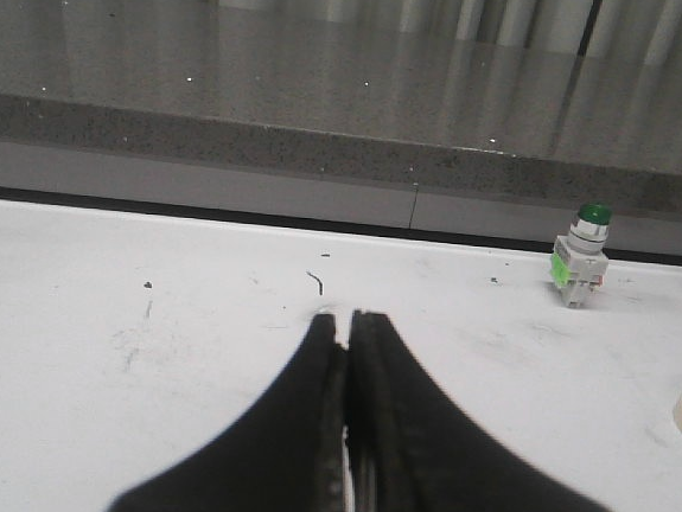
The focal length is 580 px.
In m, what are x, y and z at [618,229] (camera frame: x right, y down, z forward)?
(0.252, -0.024, 0.528)

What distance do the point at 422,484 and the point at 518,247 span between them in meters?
0.49

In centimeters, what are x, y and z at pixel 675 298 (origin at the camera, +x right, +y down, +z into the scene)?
(28.6, 3.6, 50.2)

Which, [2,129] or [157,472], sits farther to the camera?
[2,129]

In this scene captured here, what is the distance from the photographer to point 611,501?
310 millimetres

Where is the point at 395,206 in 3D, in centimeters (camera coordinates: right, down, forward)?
(4.8, -4.4, 51.6)

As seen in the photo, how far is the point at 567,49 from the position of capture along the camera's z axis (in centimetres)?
102.5

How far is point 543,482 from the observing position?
0.223ft

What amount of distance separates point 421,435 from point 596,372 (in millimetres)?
363

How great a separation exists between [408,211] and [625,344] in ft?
0.66

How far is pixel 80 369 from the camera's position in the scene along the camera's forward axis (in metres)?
0.34

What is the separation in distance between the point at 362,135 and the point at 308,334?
0.38m

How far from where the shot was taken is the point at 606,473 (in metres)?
0.33

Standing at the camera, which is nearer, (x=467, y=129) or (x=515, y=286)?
(x=515, y=286)

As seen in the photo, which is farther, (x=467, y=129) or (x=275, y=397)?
(x=467, y=129)

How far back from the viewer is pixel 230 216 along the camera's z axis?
0.52m

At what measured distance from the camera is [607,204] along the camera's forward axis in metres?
0.51

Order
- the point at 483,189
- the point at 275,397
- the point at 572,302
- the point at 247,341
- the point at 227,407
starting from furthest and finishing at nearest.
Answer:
the point at 483,189 → the point at 572,302 → the point at 247,341 → the point at 227,407 → the point at 275,397

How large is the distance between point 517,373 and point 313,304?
0.15m

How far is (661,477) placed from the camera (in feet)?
1.08

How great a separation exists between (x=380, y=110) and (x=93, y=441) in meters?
0.38

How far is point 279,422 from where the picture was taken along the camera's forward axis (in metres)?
0.08

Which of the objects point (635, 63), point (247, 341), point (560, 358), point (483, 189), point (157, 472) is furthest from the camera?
point (635, 63)
